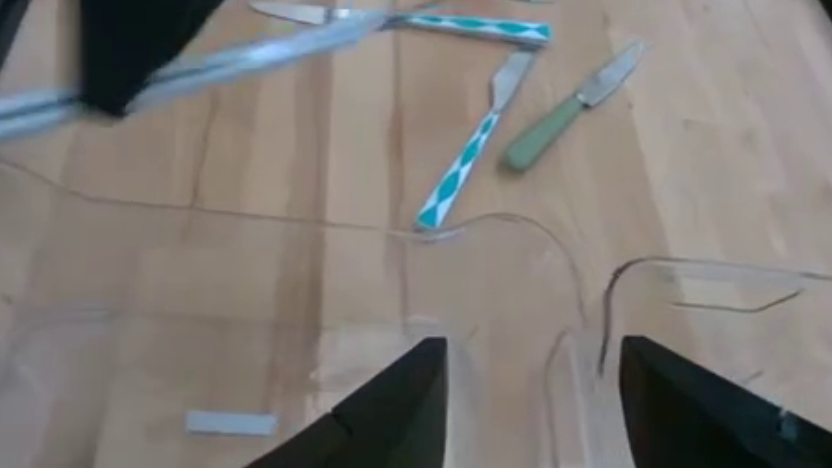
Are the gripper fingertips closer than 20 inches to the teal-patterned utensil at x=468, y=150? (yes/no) yes
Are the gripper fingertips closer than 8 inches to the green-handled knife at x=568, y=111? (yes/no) no
